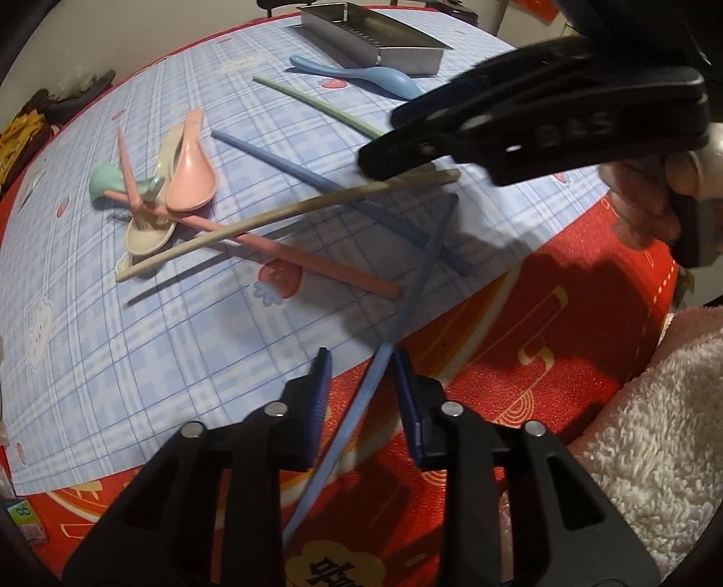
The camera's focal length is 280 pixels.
Of the two, the point at 448,175 and the counter at pixel 149,352, the one nearest the camera is the counter at pixel 149,352.
In this image, the depth of the point at 353,372 is roughly 0.130 meters.
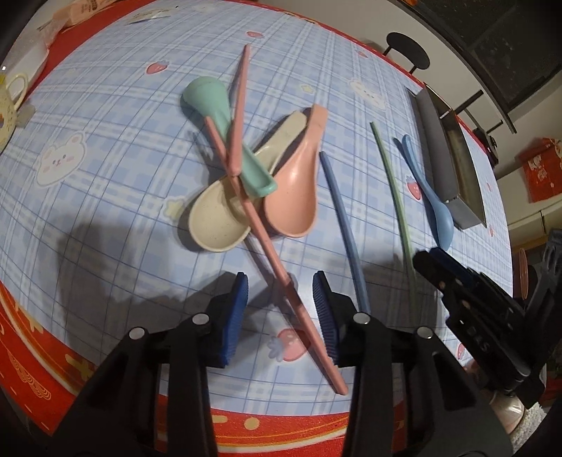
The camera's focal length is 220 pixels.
Of the two, the point at 180,124 and the tabletop at pixel 105,211, the one nearest the camera is the tabletop at pixel 105,211.
In this image, the depth of the point at 231,133 is roughly 0.135 meters.
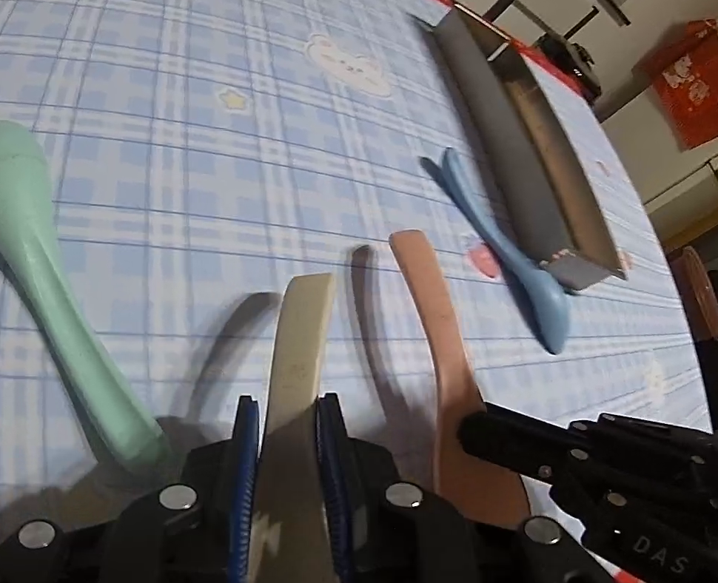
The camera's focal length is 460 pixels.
Of the two, the cream spoon at pixel 286,490 and the tablecloth at pixel 152,46, the one nearest the camera is the cream spoon.
In this image, the depth of the mint green spoon at pixel 27,254 is roughly 0.115 meters.
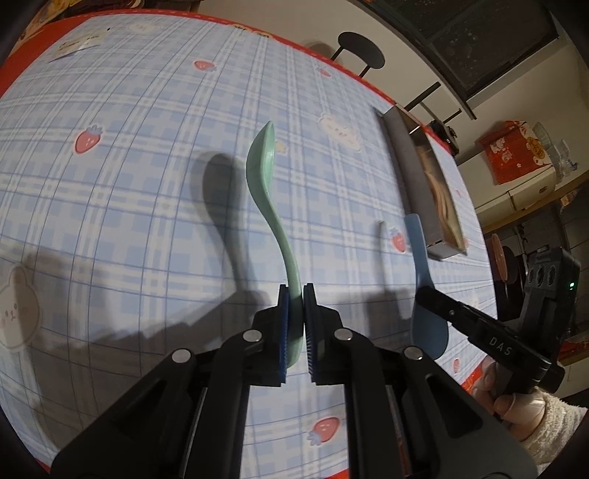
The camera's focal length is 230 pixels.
Of the two, the point at 333,82 and the green spoon at pixel 264,173, the one nearest the camera is the green spoon at pixel 264,173.
In this image, the depth of the point at 422,108 is roughly 1.220 meters.
